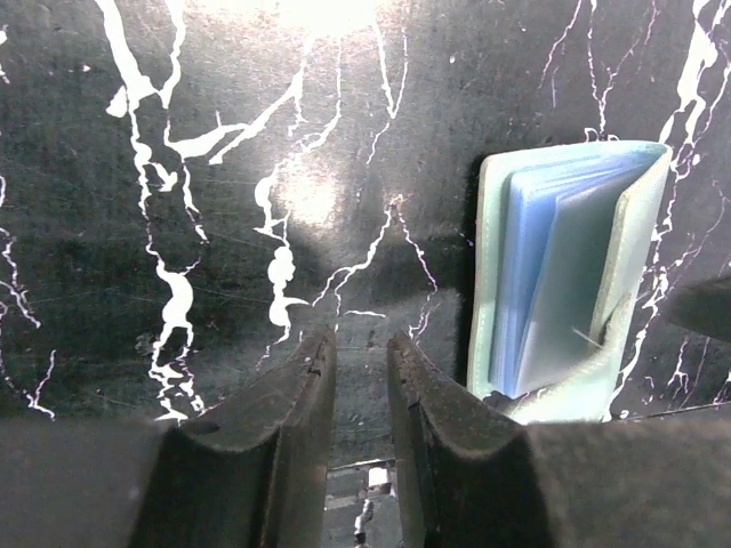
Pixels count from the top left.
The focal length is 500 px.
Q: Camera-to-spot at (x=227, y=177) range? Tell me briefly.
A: The camera is 5.8 inches from the spot at (x=227, y=177).
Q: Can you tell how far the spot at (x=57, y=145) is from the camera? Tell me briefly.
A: Depth: 5.0 inches.
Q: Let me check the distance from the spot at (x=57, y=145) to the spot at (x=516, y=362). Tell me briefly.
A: Looks like 6.7 inches.
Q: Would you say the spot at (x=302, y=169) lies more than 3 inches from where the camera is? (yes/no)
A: Yes.
